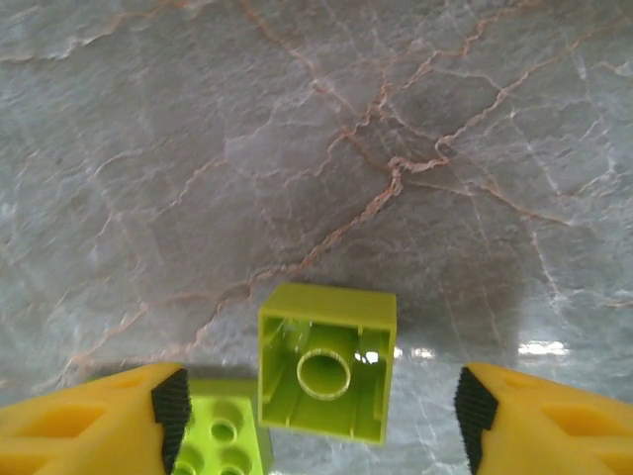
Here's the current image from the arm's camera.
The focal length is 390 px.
<question>What's the 3D distance the upside-down lime square lego at <326, 361> to the studded lime brick at <223, 435>? Give it in mm. Reply in plain English.</question>
<answer>Around 45 mm, point to point.</answer>
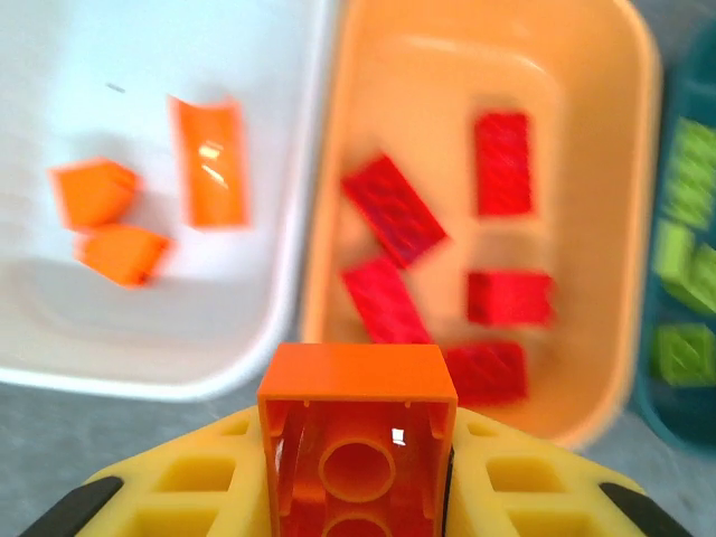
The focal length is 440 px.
<question>What's the 3D distance the spot at pixel <550, 156> to the orange container at <326, 224>? Give it in mm. Reply in plain English.</question>
<answer>Around 166 mm, point to point.</answer>
